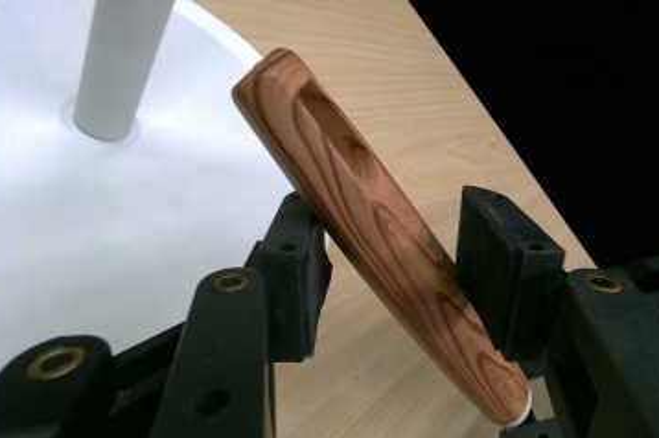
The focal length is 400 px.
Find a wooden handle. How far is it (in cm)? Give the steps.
Location: (341, 179)
Endpoints: (256, 66), (521, 419)
Apparent span = sqrt((521 - 256)**2 + (419 - 66)**2) = 441 px
Physical span ~ 10.4 cm
Depth = focal length * physical span / apparent span = 400 * 10.4 / 441 = 9.4 cm
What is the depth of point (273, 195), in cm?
18.4
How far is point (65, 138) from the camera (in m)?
0.14
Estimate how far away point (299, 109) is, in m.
0.09
